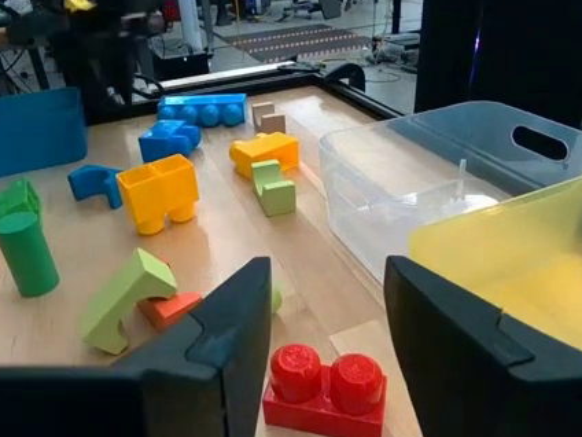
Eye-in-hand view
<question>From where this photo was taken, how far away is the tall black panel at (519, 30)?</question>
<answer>195.7 centimeters.</answer>
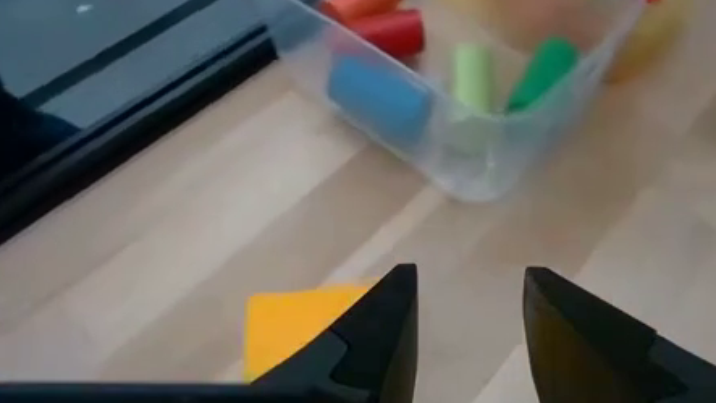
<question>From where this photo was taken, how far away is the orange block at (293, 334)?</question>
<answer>22.7 centimeters.</answer>
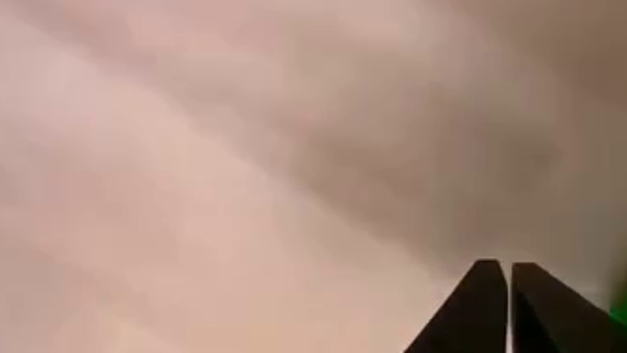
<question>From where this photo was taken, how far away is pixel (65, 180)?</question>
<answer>14.8 centimeters.</answer>
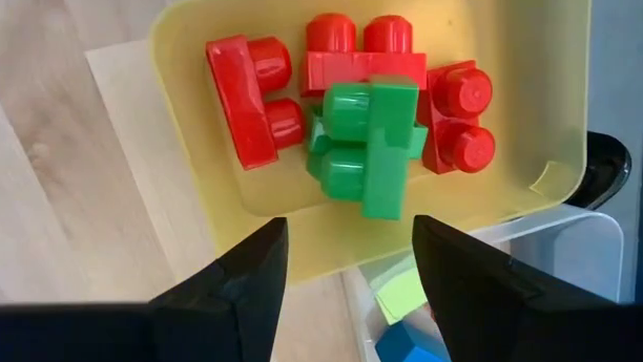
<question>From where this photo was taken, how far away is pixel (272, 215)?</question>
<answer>21.7 centimeters.</answer>
